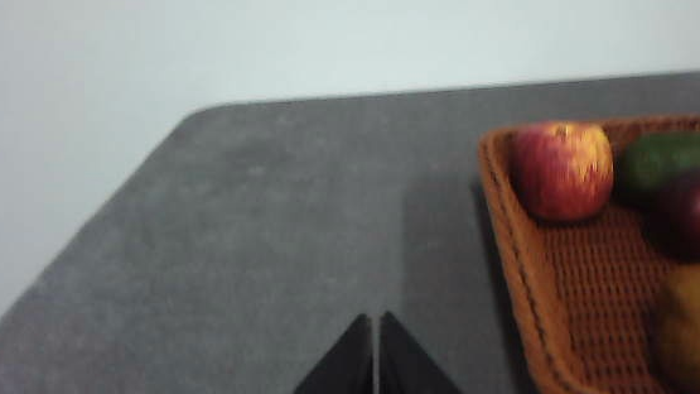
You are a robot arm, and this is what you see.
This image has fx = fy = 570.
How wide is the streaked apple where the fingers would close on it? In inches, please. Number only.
2.7

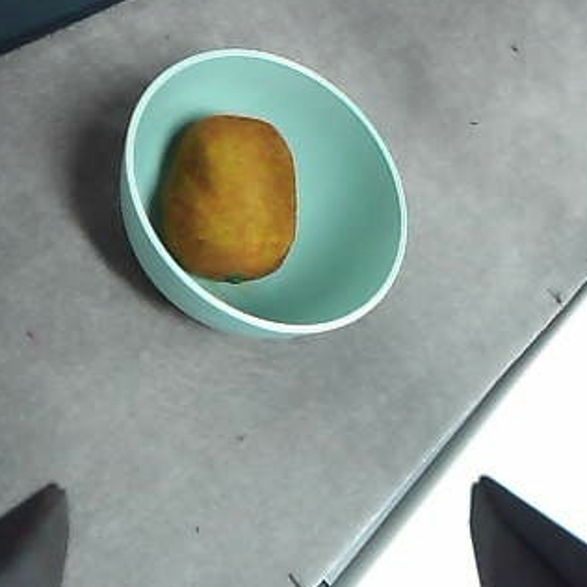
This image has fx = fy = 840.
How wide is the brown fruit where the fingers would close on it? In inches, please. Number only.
2.2

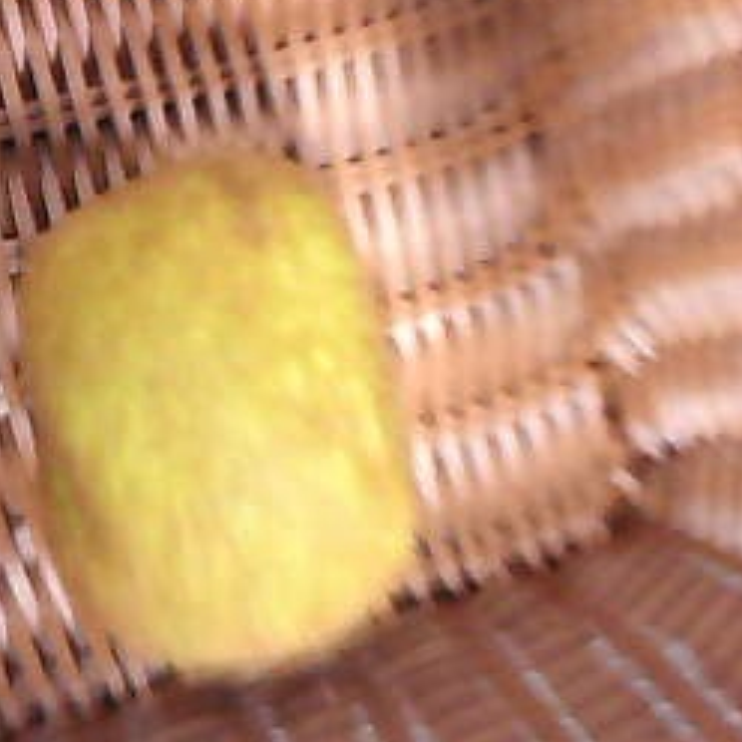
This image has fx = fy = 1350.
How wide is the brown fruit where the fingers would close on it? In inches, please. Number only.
1.9

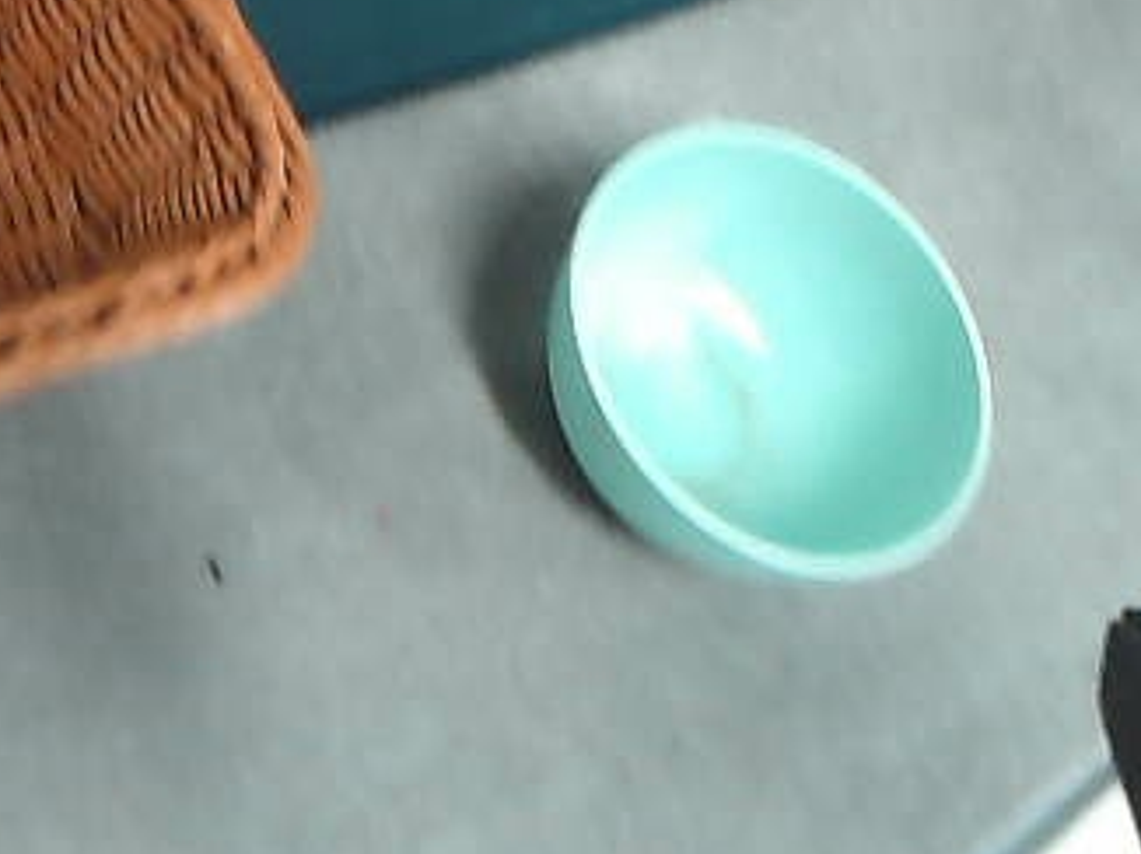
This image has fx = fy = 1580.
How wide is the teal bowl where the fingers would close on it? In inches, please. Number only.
4.7

